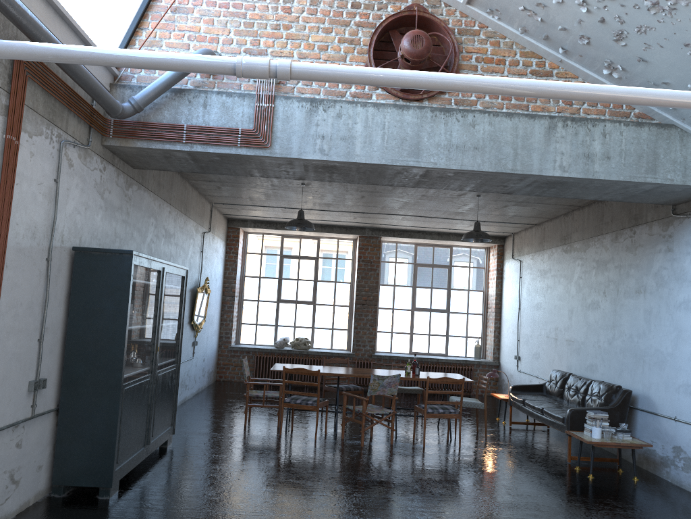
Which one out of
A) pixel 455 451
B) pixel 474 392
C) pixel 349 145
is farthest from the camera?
pixel 474 392

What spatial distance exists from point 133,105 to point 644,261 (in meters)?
6.82

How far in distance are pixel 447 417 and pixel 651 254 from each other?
3574 mm

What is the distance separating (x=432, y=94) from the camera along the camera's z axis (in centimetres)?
650

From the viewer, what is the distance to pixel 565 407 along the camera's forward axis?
356 inches

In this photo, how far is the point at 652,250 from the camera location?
806 centimetres

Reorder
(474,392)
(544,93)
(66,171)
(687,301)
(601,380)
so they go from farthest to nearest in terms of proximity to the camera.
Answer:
(474,392) > (601,380) > (687,301) > (66,171) > (544,93)

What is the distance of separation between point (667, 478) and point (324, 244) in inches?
384

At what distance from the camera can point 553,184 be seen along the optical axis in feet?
22.4

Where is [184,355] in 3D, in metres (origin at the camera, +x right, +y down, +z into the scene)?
(-2.90, 1.73, 10.79)

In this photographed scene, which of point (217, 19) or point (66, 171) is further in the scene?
point (217, 19)

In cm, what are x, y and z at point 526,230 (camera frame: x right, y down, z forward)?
(400, -63, 1325)

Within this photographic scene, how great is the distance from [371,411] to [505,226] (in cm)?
636

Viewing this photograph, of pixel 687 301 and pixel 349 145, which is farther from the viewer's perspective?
pixel 687 301

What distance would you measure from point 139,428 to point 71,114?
3.22 meters

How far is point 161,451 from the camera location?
733cm

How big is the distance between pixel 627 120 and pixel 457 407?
4867mm

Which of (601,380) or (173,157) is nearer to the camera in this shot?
(173,157)

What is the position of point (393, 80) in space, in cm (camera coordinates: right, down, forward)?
(25, -94, 317)

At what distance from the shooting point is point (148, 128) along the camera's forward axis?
628 centimetres

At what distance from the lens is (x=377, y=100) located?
21.5ft

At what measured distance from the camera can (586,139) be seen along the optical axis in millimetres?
6489

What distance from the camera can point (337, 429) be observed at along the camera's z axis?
9.03 metres
